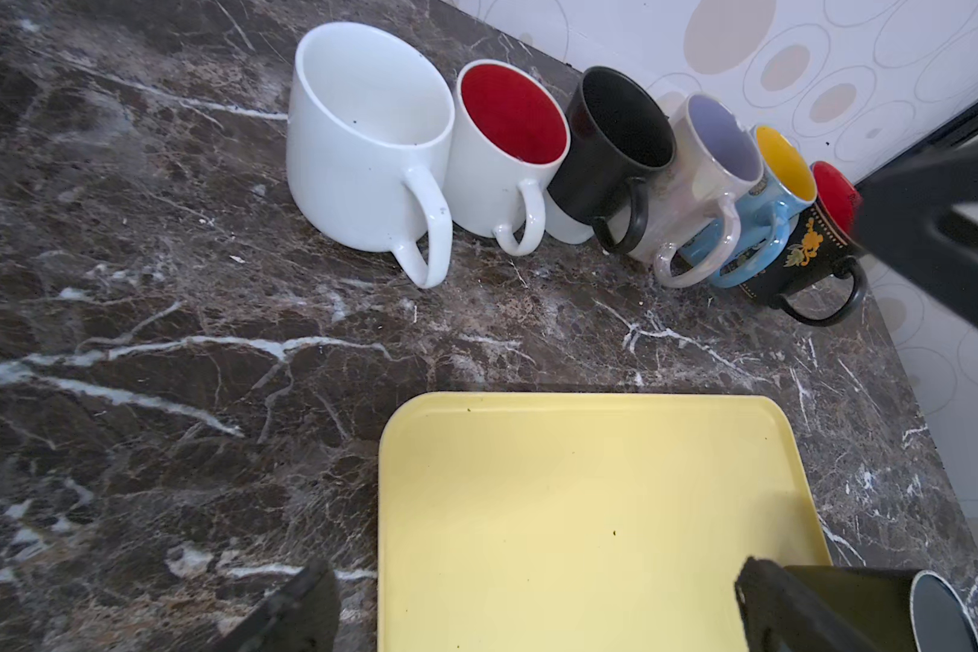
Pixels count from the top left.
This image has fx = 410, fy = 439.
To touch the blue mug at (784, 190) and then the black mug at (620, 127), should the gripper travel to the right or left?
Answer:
Left
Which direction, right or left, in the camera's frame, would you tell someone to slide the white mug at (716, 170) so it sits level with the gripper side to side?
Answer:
Left
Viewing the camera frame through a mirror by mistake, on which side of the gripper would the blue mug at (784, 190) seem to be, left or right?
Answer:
Left
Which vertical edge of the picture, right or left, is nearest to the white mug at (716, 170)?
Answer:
Right
